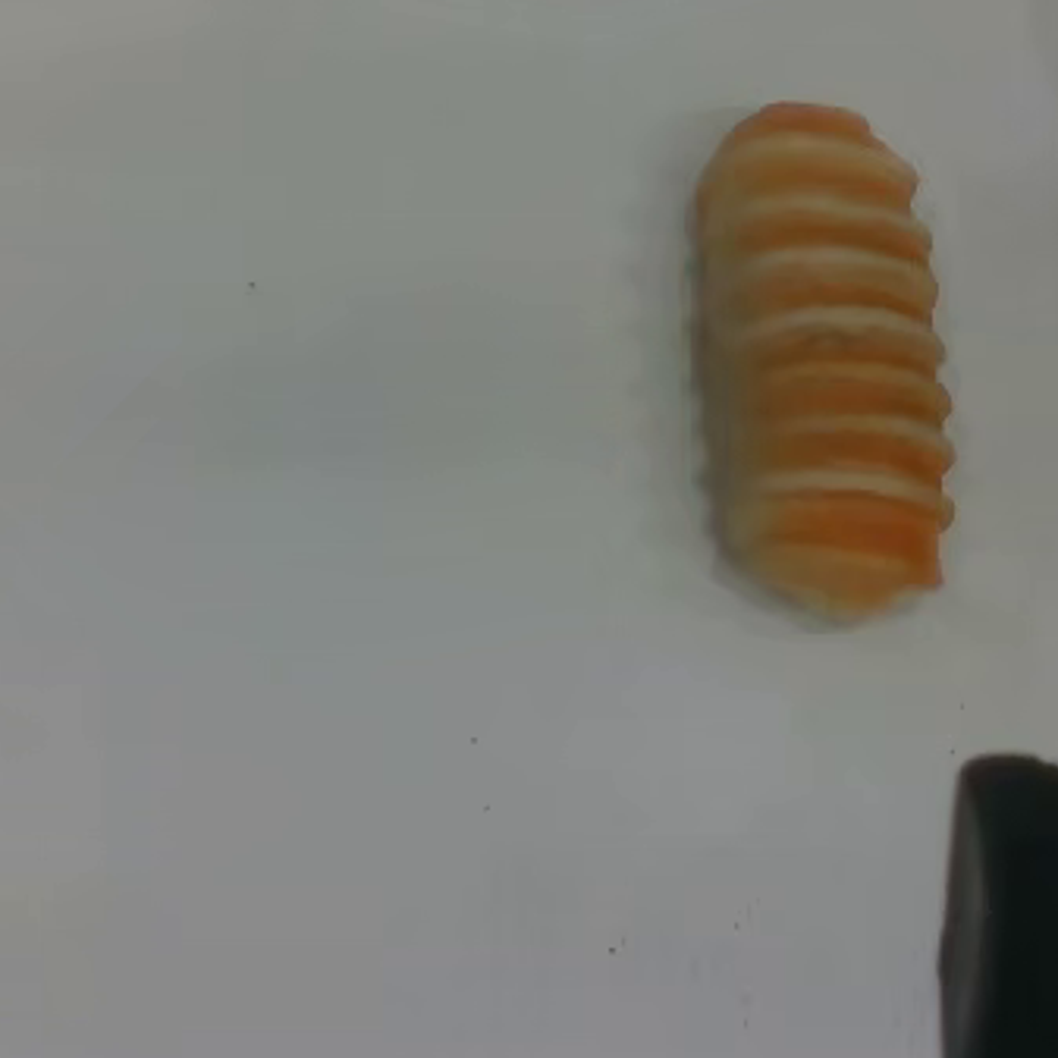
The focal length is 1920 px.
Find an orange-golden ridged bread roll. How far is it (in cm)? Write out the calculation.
Pixel: (824, 353)
Edge pixels: (704, 372), (941, 348)
Size in pixels = sqrt((941 - 704)^2 + (372 - 348)^2) = 238 px
Actual size ≈ 6.3 cm
Distance = focal length * actual size / size in pixels = 1920 * 6.3 / 238 = 50.8 cm
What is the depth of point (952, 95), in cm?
58.9
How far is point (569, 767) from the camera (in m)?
0.48
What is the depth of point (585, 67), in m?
0.57
